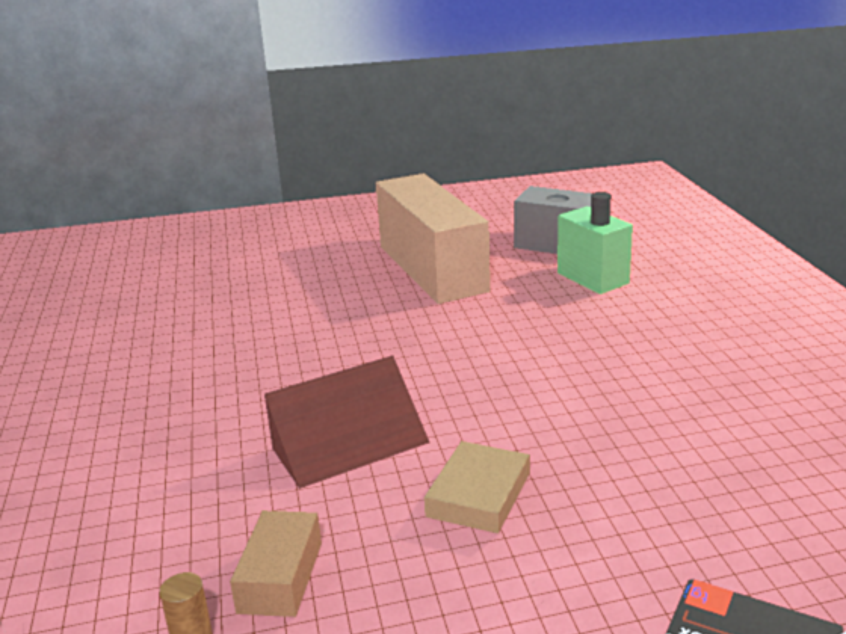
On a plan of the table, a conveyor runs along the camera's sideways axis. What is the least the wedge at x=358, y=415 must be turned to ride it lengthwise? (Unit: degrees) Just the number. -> 27
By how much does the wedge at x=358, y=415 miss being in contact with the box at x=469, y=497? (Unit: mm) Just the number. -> 32
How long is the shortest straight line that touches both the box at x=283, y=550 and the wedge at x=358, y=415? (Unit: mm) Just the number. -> 53
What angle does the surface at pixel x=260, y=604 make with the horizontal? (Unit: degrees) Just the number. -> 90
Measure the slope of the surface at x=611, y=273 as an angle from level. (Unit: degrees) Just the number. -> 90
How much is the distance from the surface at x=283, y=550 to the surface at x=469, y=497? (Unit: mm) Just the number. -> 119
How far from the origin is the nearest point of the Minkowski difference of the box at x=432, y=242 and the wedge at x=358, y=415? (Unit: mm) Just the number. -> 174
